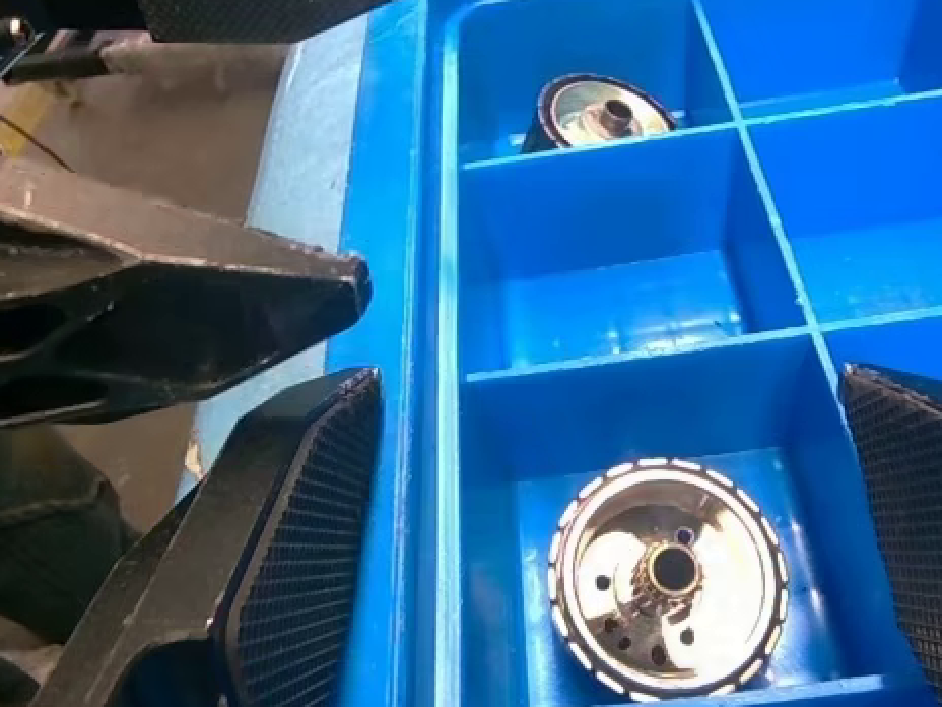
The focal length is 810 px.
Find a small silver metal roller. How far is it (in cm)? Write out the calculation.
Pixel: (668, 575)
Edges: (549, 580), (786, 580)
Size in pixels = 786 − 549 = 237 px
True size ≈ 4.1 cm
Depth = focal length × true size ÷ size in pixels = 810 × 4.1 ÷ 237 = 14.0 cm
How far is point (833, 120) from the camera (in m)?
0.170
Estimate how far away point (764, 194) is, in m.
0.162
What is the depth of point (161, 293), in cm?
8.1
